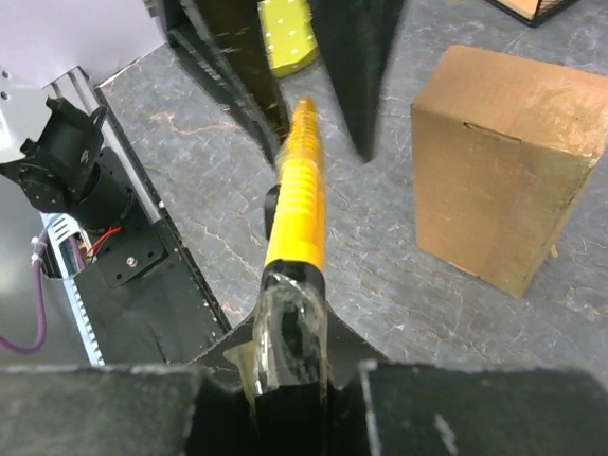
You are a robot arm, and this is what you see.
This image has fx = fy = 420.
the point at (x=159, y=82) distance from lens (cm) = 58.2
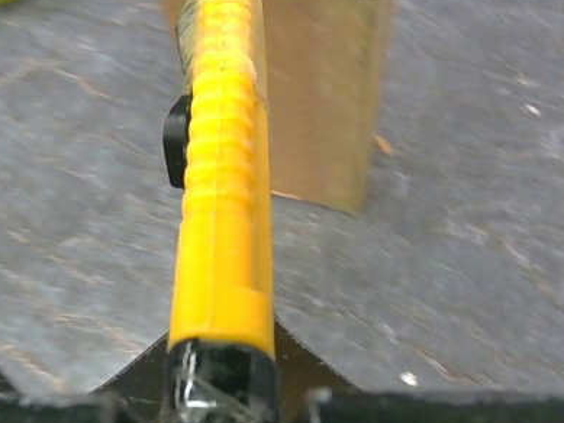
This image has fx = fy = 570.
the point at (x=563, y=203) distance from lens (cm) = 36.3
